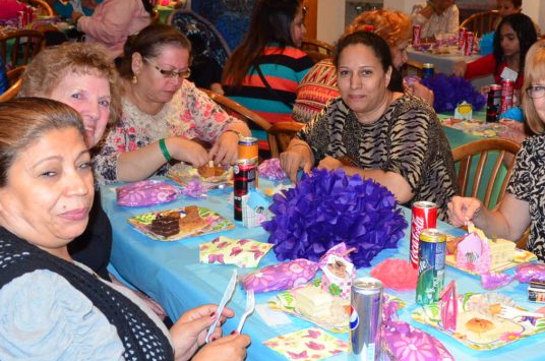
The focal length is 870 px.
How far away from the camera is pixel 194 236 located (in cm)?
275

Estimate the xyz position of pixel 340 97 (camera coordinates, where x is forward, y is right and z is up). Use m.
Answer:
(3.71, 0.29, 0.36)

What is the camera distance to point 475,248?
2.38 metres

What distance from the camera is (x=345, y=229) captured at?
243 centimetres

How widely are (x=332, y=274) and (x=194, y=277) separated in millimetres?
406

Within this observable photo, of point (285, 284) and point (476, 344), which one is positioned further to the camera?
point (285, 284)

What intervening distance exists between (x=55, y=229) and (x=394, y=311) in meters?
0.82

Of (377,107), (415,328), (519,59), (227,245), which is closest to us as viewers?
(415,328)

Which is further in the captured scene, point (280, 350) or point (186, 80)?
point (186, 80)

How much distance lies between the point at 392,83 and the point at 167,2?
296 inches

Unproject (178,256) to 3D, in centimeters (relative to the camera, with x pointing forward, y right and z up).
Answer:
(258, -27, -22)

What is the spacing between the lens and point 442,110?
4.93 metres

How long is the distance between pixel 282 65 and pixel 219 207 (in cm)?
188

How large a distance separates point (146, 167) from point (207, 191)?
280 mm

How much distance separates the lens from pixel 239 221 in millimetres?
2864

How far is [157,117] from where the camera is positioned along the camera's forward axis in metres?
3.67

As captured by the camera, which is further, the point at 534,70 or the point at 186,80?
the point at 186,80

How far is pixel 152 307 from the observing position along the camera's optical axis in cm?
229

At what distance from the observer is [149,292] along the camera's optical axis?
8.70ft

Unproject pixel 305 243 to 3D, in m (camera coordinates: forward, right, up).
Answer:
(2.43, 0.09, -0.18)

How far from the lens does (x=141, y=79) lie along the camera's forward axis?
3549 mm

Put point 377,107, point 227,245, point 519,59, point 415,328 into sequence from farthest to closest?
point 519,59 → point 377,107 → point 227,245 → point 415,328

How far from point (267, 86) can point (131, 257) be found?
85.6 inches
